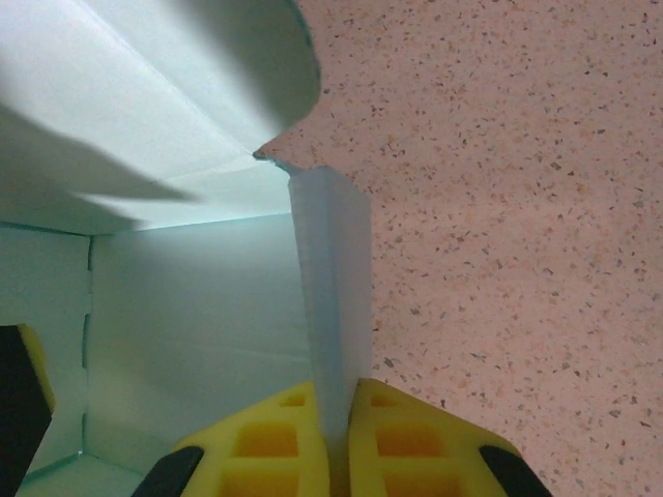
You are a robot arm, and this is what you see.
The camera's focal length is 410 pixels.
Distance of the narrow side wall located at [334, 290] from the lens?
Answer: Roughly 6.6 cm.
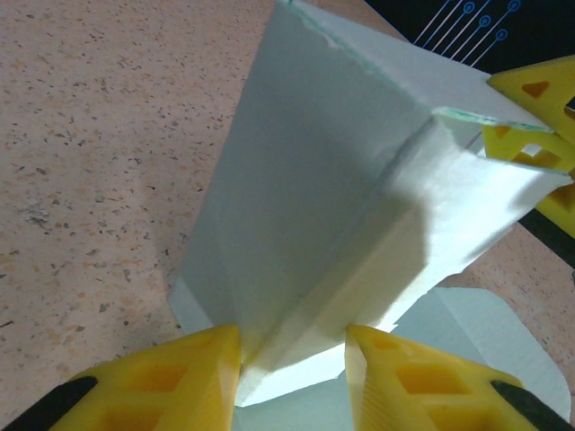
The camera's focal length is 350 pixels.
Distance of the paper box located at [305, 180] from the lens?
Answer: Roughly 6.6 cm.
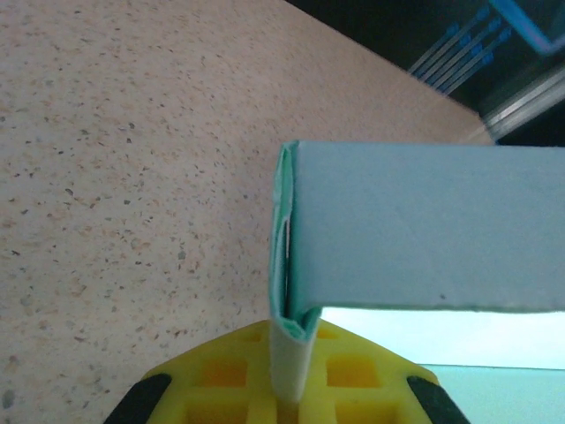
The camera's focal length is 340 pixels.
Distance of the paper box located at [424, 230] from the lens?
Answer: Roughly 5.4 cm.
